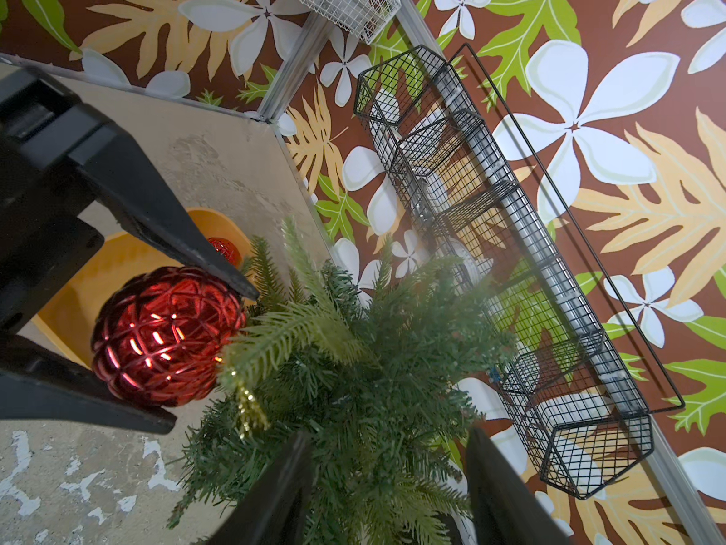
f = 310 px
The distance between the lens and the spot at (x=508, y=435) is 54.1 cm.
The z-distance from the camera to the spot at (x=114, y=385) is 11.6 cm.
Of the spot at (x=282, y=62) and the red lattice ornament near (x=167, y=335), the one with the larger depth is the spot at (x=282, y=62).
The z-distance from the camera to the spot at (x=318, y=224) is 74.0 cm.
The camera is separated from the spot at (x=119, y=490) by 34.7 cm.
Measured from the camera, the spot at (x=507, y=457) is 54.9 cm away.
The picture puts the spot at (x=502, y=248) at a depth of 49.4 cm.
